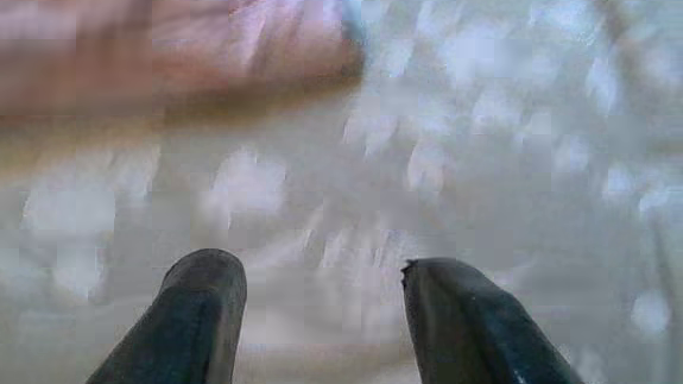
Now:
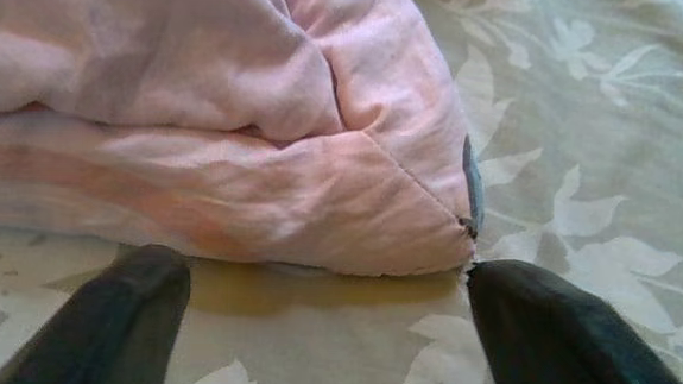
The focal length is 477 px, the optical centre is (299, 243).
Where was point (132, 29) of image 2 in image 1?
out of view
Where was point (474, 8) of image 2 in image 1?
out of view
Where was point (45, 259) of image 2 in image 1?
[132, 132]
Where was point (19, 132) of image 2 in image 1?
[105, 59]
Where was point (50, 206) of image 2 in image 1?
[127, 98]
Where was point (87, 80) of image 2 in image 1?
[126, 24]
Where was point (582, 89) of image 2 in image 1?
out of view
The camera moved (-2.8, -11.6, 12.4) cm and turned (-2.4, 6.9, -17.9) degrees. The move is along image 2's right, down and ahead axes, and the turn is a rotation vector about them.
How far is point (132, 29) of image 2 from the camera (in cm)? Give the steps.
Match in image 1: out of view, so can't triangulate
Depth ≈ 11.6 cm
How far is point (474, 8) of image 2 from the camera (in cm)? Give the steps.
Match in image 1: out of view, so can't triangulate
Depth ≈ 20.7 cm
